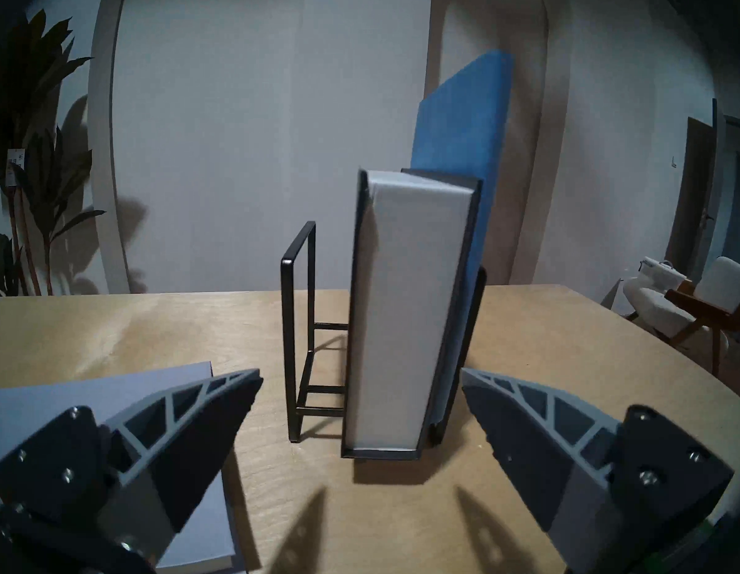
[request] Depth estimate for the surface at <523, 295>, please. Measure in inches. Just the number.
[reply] 20.2
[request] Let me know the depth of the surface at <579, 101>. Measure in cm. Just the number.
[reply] 132.4
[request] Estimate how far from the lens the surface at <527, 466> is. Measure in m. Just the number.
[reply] 0.071
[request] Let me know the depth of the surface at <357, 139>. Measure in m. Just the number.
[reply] 1.161
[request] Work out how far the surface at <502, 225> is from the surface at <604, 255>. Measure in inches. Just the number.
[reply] 28.8
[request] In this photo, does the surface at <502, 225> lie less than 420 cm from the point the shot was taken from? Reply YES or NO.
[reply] YES
